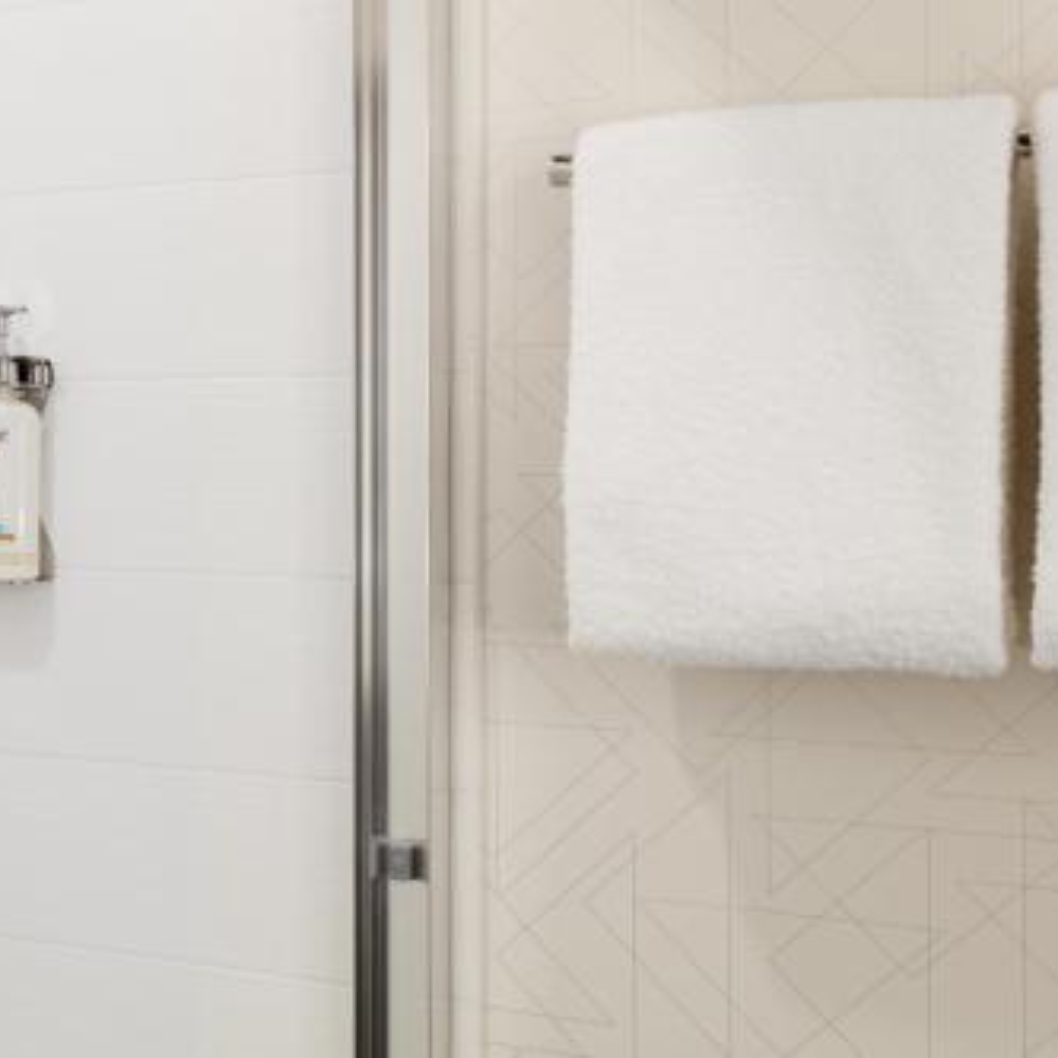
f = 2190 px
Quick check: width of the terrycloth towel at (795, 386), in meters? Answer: I'd estimate 0.369 m.
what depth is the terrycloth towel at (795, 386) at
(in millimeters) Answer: That's 1868 mm.
